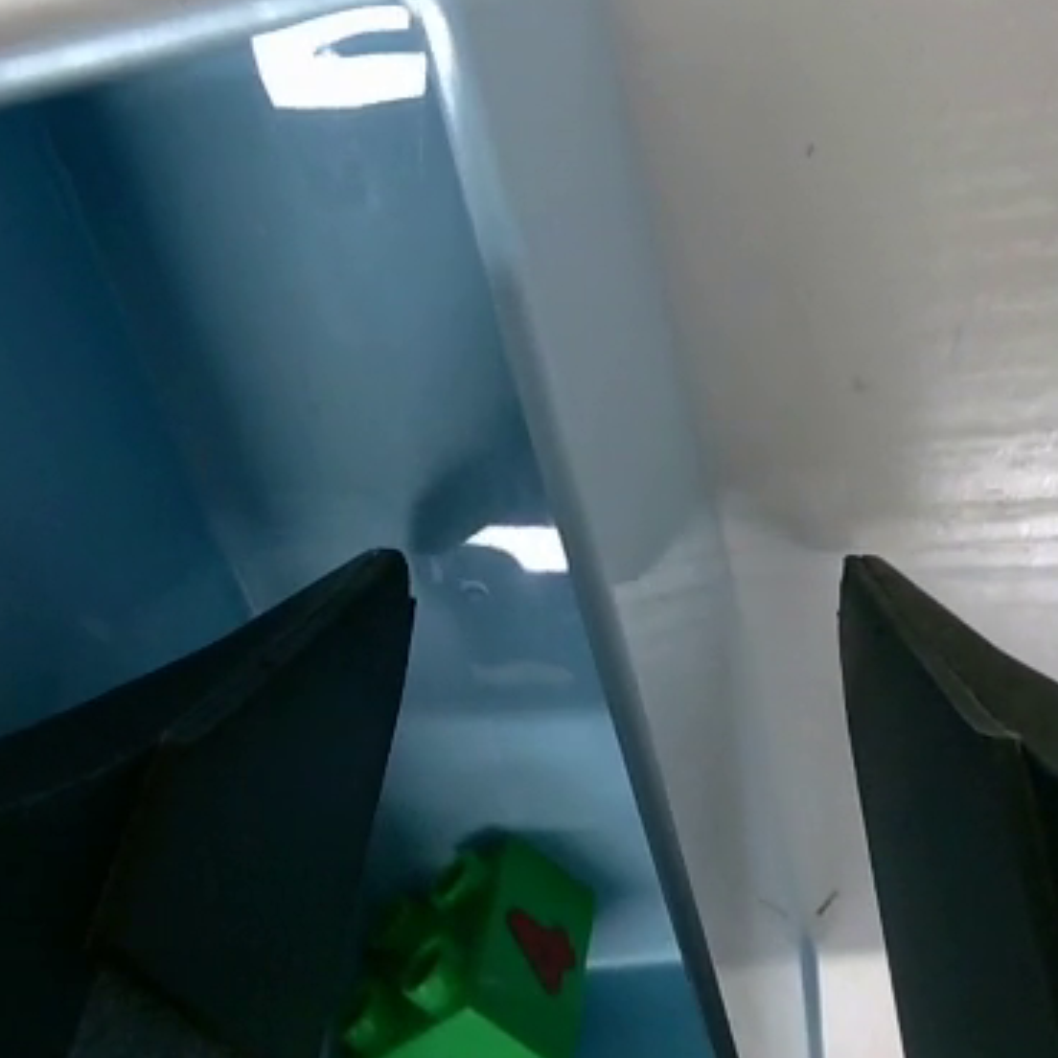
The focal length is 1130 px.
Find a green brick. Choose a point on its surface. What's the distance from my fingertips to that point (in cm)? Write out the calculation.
Where the fingertips would meet: at (618, 580), depth ≈ 14.9 cm
Green brick: at (461, 1024), depth ≈ 15.6 cm
Forward = object depth - fingertip depth = 15.6 - 14.9 = 0.7 cm
Right of the fingertips ≈ -2.2 cm
Down from the fingertips ≈ 6.3 cm
Straight-line distance = sqrt(forward^2 + right^2 + down^2) = sqrt(0.7^2 + (-2.2)^2 + 6.3^2) = 6.7 cm
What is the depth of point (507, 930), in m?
0.168
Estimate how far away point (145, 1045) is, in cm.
7.7
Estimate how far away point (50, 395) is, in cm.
13.6
